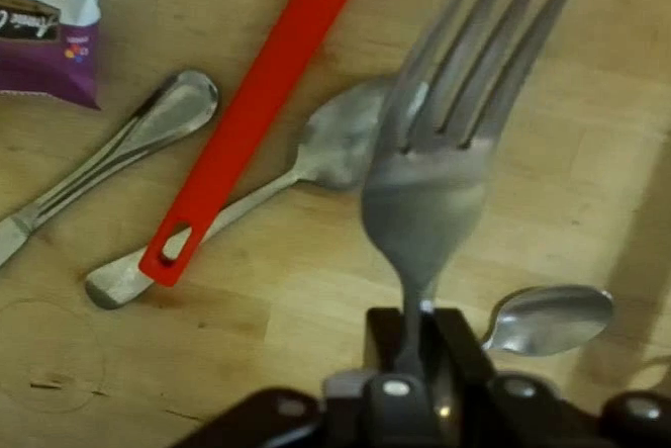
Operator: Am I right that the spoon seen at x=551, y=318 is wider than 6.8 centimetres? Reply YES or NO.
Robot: NO
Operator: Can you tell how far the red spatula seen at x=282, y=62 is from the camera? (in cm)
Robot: 31.0
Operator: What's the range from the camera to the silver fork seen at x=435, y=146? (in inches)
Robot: 5.9
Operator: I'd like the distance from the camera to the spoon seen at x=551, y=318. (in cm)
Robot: 33.9
